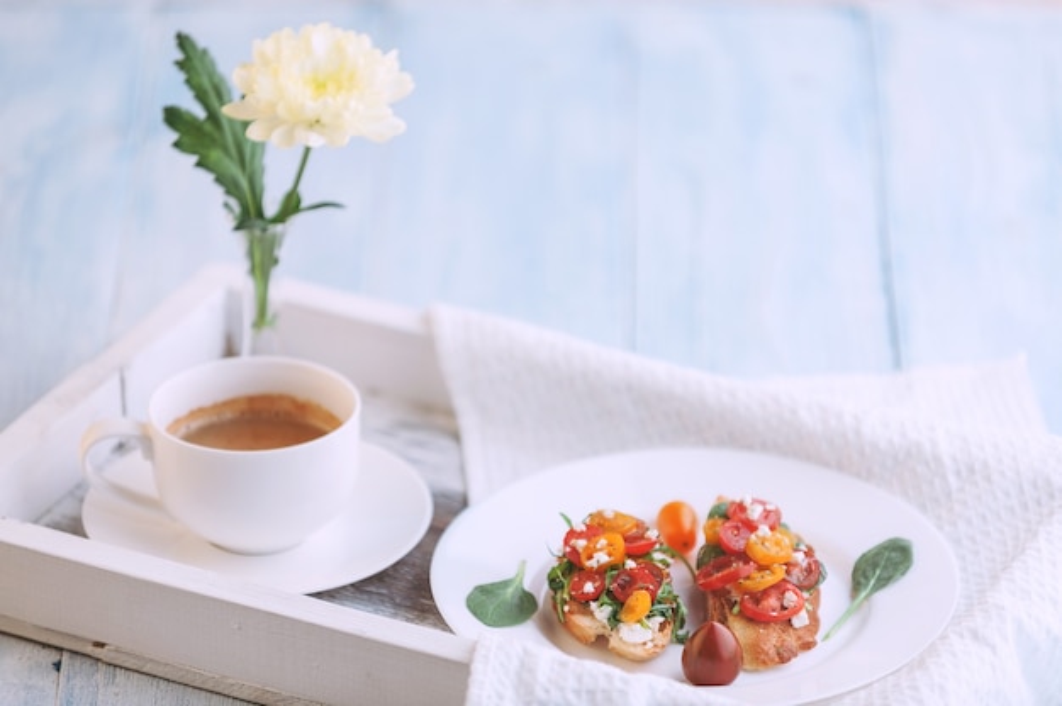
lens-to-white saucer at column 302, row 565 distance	108.2 centimeters
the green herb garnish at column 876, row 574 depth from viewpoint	107.3 centimeters
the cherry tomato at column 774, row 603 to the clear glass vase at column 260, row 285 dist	30.4 centimeters
